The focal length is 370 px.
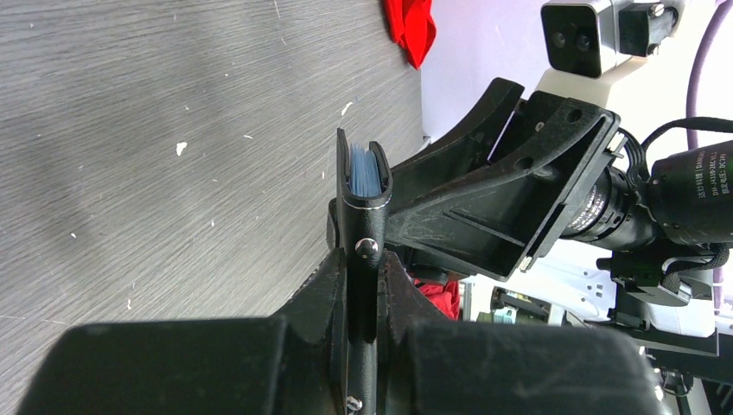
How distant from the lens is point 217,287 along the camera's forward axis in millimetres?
299

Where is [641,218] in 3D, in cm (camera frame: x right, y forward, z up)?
(17.7, 23.7, -0.5)

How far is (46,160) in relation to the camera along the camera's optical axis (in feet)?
0.602

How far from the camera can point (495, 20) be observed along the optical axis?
1.944ft

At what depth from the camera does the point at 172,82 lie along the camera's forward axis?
9.41 inches

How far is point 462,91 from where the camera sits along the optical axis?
2.197 feet

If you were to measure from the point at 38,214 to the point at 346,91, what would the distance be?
1.060ft

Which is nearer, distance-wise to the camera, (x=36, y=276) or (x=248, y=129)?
(x=36, y=276)

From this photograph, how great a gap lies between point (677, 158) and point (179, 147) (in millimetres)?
310

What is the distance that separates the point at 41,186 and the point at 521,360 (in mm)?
232

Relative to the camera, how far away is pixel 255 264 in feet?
1.105

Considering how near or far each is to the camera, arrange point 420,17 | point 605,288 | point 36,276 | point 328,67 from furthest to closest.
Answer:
1. point 420,17
2. point 605,288
3. point 328,67
4. point 36,276

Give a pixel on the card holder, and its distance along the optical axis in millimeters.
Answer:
(363,207), 104 millimeters

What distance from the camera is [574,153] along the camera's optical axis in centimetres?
18.2

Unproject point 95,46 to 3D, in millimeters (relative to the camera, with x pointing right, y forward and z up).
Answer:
(-144, 196, 87)

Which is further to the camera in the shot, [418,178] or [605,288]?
[605,288]

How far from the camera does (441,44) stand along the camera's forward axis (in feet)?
2.117

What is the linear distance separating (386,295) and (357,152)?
0.160ft
